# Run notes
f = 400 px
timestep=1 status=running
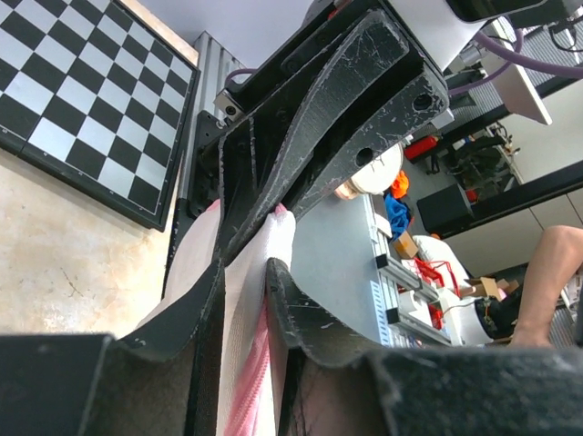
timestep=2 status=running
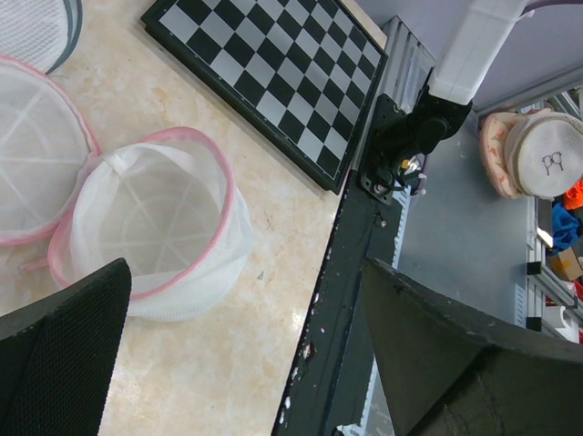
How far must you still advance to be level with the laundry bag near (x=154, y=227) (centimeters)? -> I'd say 16.3 centimeters.
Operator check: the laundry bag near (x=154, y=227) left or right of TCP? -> Going by the photo, left.
